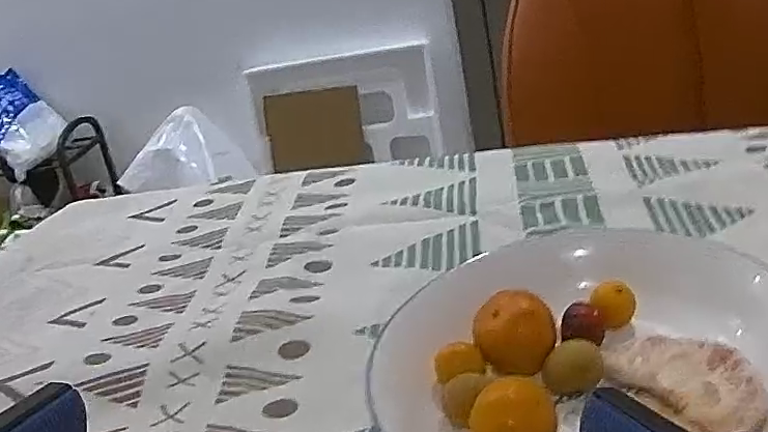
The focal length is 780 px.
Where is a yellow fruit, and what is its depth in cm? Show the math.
Location: (511, 421)
Endpoints: (468, 423), (557, 423)
Span in pixels = 557 - 468 = 89 px
Physical span ≈ 3.7 cm
Distance from the camera = focal length × physical span / span in pixels = 780 × 3.7 / 89 = 32.4 cm
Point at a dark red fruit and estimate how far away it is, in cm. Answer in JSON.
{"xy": [579, 323], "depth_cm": 36.4}
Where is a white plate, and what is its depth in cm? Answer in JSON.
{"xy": [701, 290], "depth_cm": 36.2}
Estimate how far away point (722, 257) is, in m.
0.361
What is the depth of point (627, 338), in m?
0.370
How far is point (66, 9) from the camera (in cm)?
199.0
